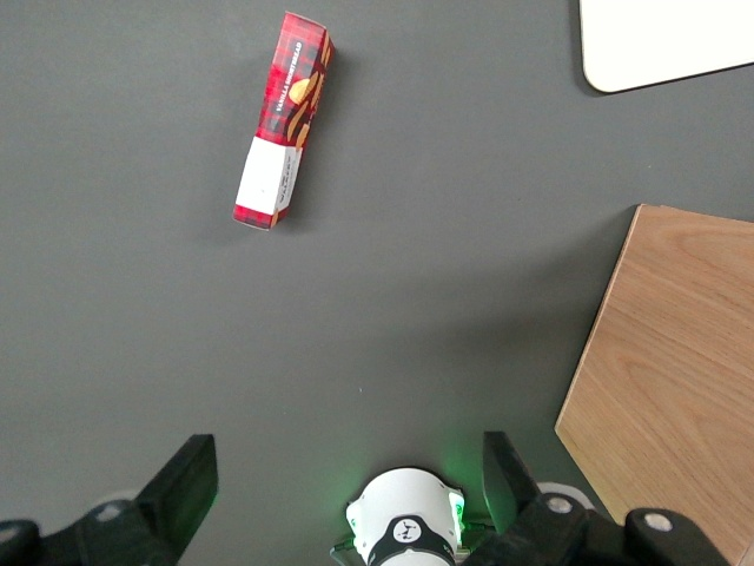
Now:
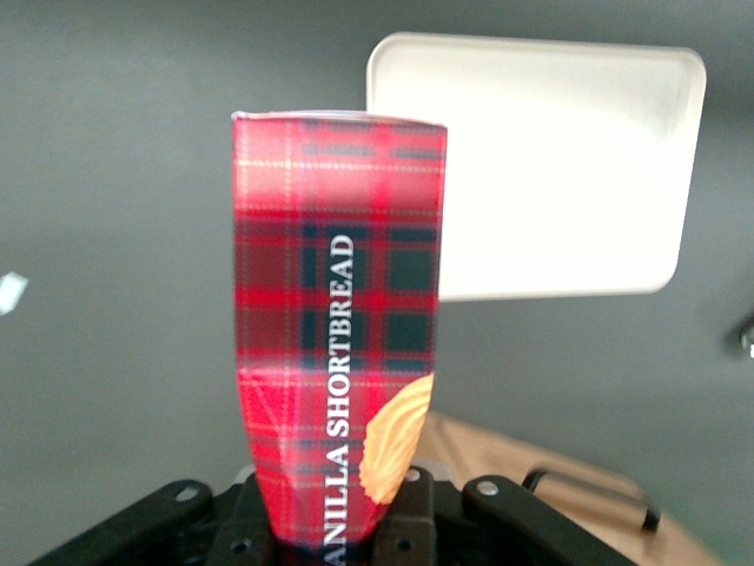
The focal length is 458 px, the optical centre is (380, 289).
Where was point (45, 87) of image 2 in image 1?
out of view
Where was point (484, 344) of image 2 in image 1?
[699, 126]
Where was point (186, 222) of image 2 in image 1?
[428, 48]
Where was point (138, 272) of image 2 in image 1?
[393, 102]
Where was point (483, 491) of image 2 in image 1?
on the gripper
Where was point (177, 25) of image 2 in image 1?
out of view
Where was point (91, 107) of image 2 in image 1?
out of view
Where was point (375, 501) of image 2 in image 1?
moved
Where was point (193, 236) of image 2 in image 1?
[434, 60]
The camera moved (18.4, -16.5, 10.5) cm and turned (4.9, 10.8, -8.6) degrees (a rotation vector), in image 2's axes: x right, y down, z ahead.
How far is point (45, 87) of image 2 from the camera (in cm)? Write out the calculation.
In image 1: out of view, so can't triangulate
Estimated depth: about 40.5 cm
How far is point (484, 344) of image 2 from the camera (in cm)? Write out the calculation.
In image 1: (699, 126)
Lens distortion: small
Without the rotation = (699, 126) rotated by (-4.9, -10.8, 8.6) degrees = (595, 220)
Shift in y = 220 - 344 = -124 px
Pixels from centre = 220 - 289 = -69 px
Depth = (focal length * move down - pixels from centre * move ahead) / shift = (458 * (-16.5) - (-69) * 10.5) / (-124) = (-7557 - (-724.5)) / (-124) = -6832.5 / (-124) = 55.1 cm
